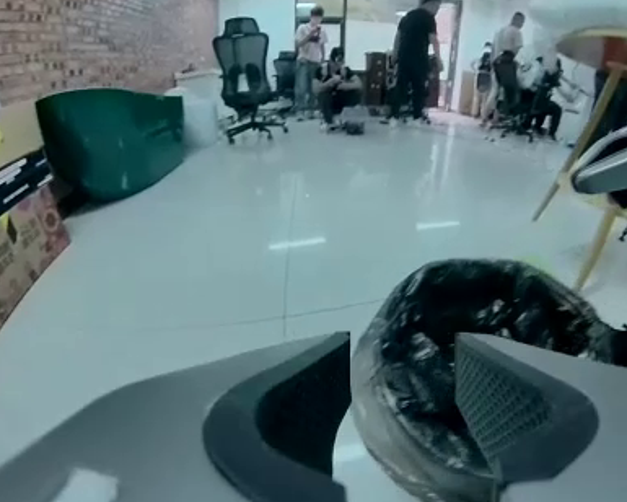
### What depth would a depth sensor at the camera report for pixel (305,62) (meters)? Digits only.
3.072

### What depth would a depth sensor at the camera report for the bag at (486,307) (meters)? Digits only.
0.273

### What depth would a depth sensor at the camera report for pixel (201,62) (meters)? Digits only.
3.100

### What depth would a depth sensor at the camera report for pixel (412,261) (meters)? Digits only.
0.731

